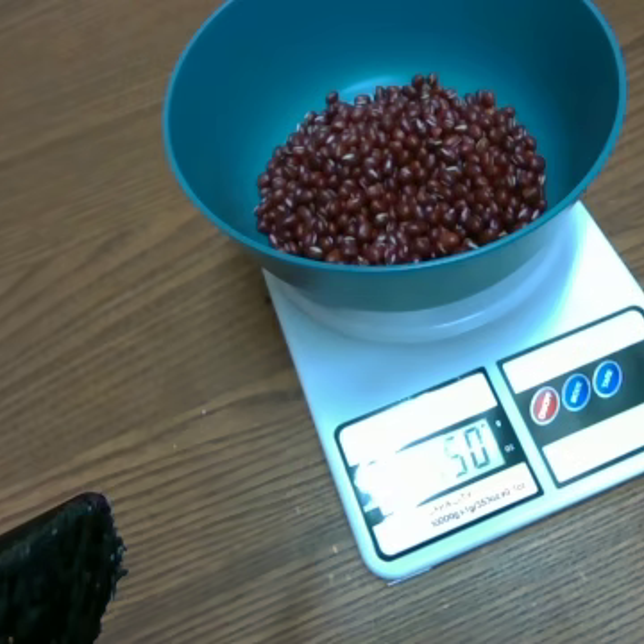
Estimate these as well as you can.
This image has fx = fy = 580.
[request] How much up-down offset separates the blue bowl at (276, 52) from the TCP's approach line in the tool frame? Roughly is fine.
[reply] Up by 67 millimetres
[request] How far forward along the approach axis does the white scale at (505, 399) sit relative to the gripper's fingertips? Roughly is fine.
[reply] Approximately 129 millimetres
[request] How far ahead, along the approach direction, is the blue bowl from the gripper fingers? Roughly is fine.
[reply] Approximately 215 millimetres
[request] How far apart sideways are the gripper tips and the white scale, and in what direction? Roughly is fine.
[reply] Right by 42 millimetres
